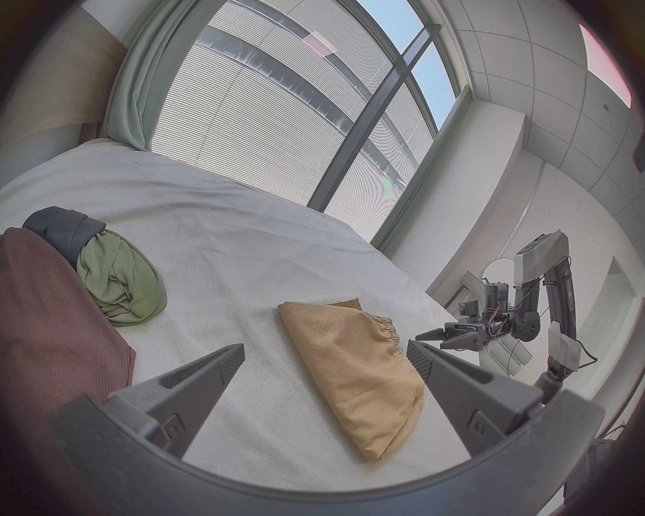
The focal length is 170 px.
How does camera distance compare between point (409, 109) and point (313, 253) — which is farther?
point (409, 109)

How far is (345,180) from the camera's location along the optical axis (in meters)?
1.481

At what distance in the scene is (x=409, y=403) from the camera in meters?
0.187

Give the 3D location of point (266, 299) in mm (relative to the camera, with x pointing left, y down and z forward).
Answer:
(97, 70, 289)

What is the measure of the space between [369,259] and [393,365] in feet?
2.338

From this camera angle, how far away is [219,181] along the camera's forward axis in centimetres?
72.5

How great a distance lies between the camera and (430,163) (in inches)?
65.85

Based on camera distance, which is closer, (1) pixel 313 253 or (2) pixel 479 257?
(1) pixel 313 253

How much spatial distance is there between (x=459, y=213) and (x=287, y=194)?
1.829 m

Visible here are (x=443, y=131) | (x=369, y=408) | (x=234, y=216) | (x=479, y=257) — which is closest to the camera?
(x=369, y=408)

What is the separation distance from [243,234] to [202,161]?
0.852 meters

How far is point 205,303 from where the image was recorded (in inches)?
8.32

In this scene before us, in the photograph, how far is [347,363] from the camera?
209mm

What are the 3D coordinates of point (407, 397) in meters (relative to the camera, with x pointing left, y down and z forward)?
(-0.121, 0.198, 0.191)

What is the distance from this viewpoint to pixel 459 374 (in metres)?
0.048

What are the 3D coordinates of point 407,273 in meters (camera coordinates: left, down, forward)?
(-1.022, 0.181, 1.969)

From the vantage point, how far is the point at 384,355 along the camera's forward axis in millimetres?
271

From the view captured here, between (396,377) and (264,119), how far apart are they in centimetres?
135.8

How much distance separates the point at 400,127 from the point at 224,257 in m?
1.993

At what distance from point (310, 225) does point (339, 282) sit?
0.482 meters

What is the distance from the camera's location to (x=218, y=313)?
0.698 feet

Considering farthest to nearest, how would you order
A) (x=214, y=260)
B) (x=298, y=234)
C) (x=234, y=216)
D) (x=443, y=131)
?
(x=443, y=131), (x=298, y=234), (x=234, y=216), (x=214, y=260)

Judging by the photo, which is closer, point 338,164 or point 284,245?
point 284,245
